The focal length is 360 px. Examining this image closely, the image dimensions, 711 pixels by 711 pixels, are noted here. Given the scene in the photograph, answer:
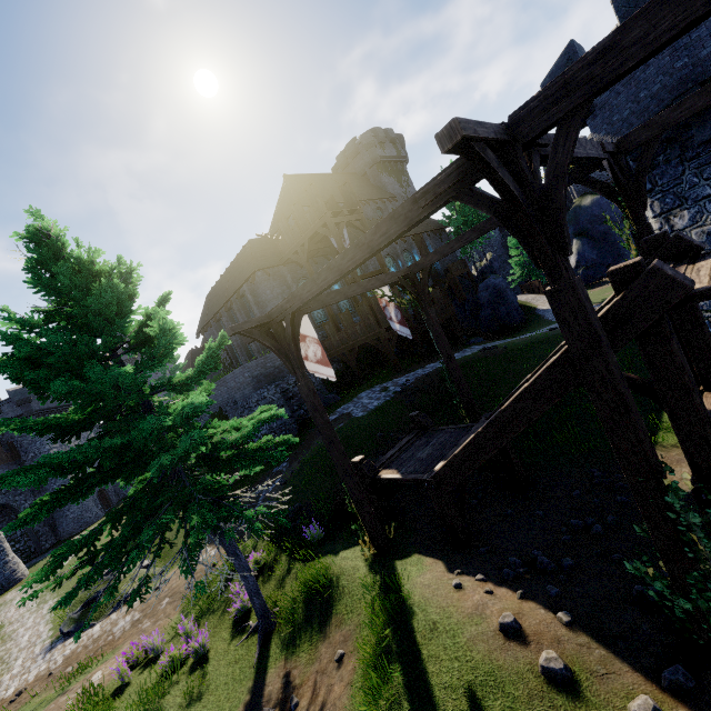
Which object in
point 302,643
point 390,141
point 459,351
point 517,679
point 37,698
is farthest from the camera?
point 390,141

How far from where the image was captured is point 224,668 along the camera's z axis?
8398 mm

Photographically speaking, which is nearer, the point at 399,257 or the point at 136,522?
the point at 136,522

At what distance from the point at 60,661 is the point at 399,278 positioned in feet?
63.1

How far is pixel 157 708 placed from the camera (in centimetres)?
788

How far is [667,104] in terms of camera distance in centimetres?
919

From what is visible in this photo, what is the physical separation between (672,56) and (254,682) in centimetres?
1736

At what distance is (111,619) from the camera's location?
14.9 meters

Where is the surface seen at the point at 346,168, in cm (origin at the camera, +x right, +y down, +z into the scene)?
(-123, -2440, 4634)

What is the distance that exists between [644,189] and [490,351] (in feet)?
51.7

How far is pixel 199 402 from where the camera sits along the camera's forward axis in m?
6.66

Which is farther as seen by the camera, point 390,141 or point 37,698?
point 390,141

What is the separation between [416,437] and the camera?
12109mm

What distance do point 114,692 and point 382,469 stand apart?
8793 millimetres

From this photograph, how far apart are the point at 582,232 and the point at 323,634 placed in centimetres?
5378

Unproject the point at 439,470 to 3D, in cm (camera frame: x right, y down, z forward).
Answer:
(194, 266, 821)

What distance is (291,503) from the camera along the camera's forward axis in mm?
13805

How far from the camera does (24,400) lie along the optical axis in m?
39.1

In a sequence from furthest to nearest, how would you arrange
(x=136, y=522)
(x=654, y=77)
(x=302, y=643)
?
(x=654, y=77) > (x=302, y=643) > (x=136, y=522)

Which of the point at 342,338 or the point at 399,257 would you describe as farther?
the point at 399,257

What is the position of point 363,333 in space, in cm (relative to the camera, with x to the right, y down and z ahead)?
(56, -144, 2370)

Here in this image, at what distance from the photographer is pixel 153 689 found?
321 inches

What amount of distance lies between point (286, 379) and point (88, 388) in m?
17.7
